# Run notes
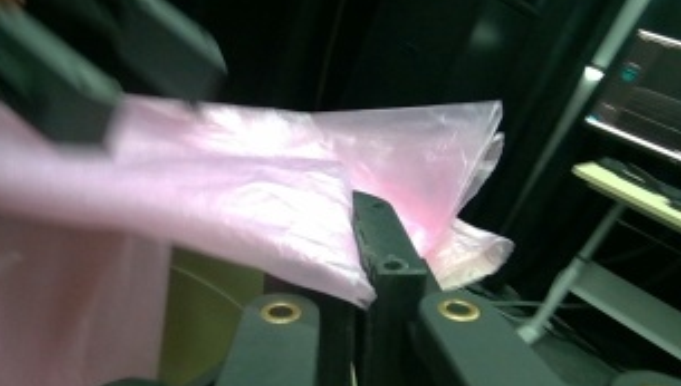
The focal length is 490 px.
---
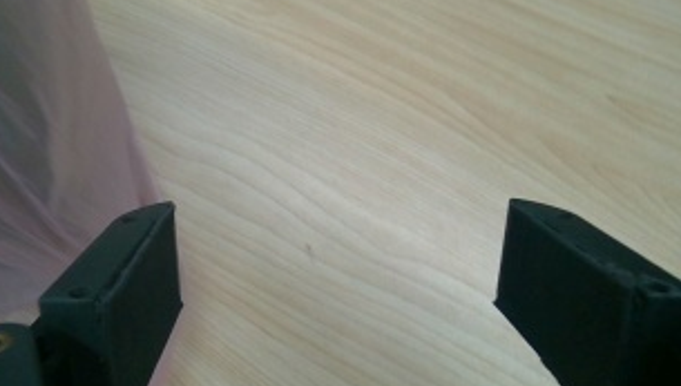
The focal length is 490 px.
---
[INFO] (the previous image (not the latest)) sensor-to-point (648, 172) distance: 1.7 metres
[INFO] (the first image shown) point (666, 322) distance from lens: 1.8 metres
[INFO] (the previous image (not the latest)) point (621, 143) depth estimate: 1.8 metres
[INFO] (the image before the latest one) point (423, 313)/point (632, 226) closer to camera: Point (423, 313)
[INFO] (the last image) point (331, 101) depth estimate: 0.3 metres
